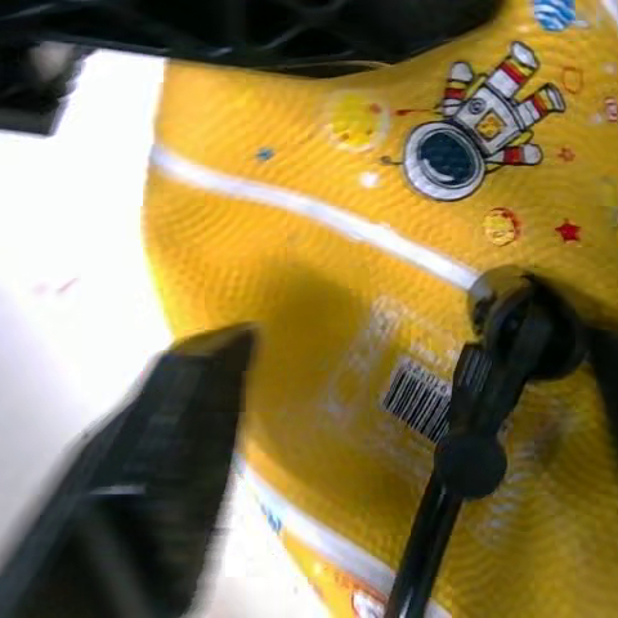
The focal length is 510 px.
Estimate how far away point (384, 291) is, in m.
0.113
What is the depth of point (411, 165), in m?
0.102
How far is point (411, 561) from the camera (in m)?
0.092
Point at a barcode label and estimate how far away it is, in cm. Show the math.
Position in the image: (416, 398)
Endpoints: (406, 422), (436, 375)
Apparent size = √((436 − 406)² + (422 − 375)²) = 56 px
True size ≈ 1.2 cm
Depth = focal length × true size ÷ apparent size = 510 × 1.2 ÷ 56 = 10.9 cm
